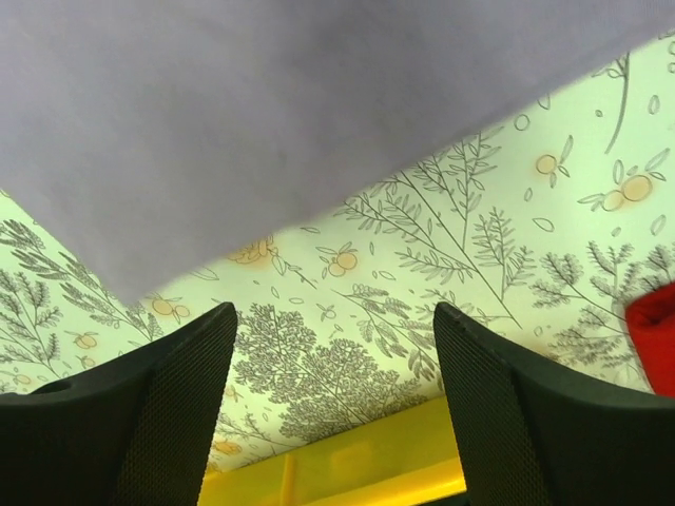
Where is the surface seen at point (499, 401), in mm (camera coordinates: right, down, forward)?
(35, 31, 89)

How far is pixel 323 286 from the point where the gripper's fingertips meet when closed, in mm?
65

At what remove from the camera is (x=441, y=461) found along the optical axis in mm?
222

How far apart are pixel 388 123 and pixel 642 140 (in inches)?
4.01

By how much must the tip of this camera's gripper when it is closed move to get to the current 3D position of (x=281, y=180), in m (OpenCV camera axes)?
(-0.023, -0.053, 0.032)

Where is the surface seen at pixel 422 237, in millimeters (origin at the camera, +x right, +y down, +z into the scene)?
(40, -9, 194)

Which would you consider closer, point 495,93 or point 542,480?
point 542,480

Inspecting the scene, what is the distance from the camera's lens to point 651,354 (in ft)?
0.680

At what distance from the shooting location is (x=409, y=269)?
0.673 ft

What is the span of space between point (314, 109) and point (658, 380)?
225 mm

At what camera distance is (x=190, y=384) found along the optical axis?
10.4 centimetres

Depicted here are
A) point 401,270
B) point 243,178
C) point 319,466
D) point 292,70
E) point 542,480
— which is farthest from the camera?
point 319,466

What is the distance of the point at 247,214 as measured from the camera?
0.191 meters

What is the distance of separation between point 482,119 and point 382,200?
52 mm

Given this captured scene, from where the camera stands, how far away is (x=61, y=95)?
16.3 centimetres

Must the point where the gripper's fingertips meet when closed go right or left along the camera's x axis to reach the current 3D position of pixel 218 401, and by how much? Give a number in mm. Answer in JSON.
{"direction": "left", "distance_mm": 36}

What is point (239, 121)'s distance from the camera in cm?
16.7

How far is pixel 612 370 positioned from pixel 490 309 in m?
0.092

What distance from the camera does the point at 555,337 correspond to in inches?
8.96

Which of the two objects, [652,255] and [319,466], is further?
[319,466]

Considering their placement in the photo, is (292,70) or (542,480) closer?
(542,480)

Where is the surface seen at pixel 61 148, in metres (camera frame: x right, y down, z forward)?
(-0.119, -0.047, 0.176)

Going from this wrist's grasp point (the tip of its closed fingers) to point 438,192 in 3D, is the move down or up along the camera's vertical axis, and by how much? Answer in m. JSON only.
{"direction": "up", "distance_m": 0.048}

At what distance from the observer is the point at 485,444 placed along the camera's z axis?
9.8cm

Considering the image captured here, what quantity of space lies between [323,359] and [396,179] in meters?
0.120

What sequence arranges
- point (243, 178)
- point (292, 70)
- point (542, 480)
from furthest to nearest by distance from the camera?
point (243, 178)
point (292, 70)
point (542, 480)

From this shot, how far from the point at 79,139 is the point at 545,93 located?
189 millimetres
